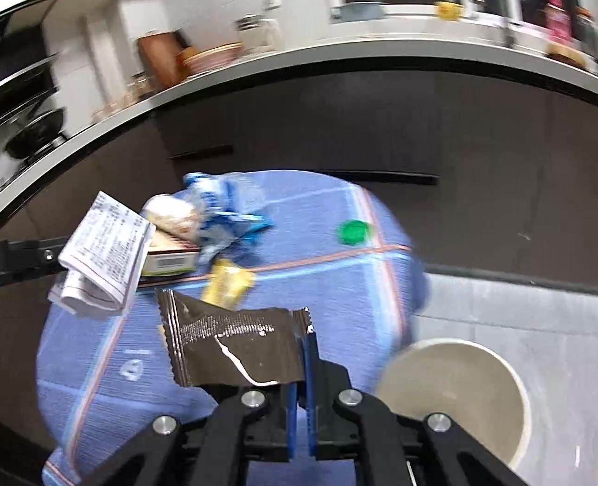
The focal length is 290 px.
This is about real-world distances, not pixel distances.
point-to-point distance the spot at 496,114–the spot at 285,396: 811 mm
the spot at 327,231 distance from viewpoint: 353 mm
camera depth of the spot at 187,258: 331 mm
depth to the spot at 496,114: 563 mm
